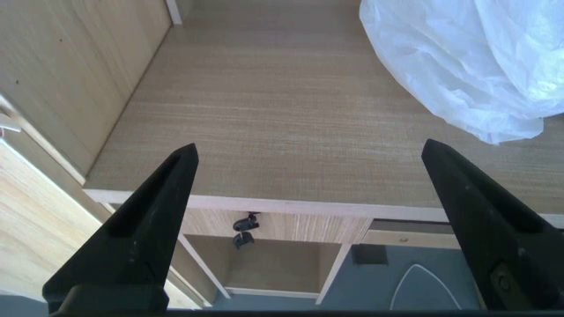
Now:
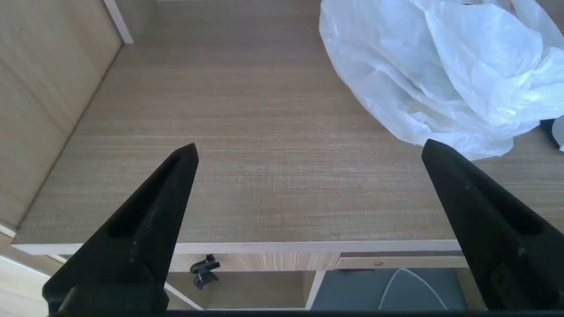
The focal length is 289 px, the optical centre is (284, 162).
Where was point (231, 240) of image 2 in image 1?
[275, 198]
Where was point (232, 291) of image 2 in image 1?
[252, 272]
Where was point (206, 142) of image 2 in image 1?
[251, 113]
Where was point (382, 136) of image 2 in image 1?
[417, 116]
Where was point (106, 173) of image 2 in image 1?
[160, 134]
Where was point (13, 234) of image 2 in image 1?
[83, 181]
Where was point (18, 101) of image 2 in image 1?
[93, 64]
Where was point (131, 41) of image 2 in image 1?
[180, 22]
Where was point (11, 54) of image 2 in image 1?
[91, 21]
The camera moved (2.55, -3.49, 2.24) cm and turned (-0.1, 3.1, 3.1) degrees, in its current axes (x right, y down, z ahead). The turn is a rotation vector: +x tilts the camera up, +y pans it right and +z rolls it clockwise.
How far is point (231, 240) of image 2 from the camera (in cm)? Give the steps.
Match in image 1: (275, 198)
Lens distortion: small
With the camera's turn undone = (275, 198) rotated by (0.1, -3.1, -3.1) degrees = (261, 198)
Parallax in y = 198 - 240 = -42 px
Pixels from centre = 198 - 162 = 36 px
Depth = (focal length * move down - pixels from centre * move ahead) / parallax = (289 * (-3.49) - 36 * 2.24) / (-42) = (-1008.61 - 80.64) / (-42) = -1089.25 / (-42) = 25.9 cm
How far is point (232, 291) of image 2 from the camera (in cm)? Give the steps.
Match in image 1: (252, 272)
Lens distortion: small
With the camera's turn undone = (252, 272) rotated by (0.1, -3.1, -3.1) degrees = (242, 274)
Parallax in y = 274 - 291 = -17 px
Pixels from centre = 274 - 162 = 112 px
Depth = (focal length * move down - pixels from centre * move ahead) / parallax = (289 * (-3.49) - 112 * 2.24) / (-17) = (-1008.61 - 250.88) / (-17) = -1259.49 / (-17) = 74.1 cm
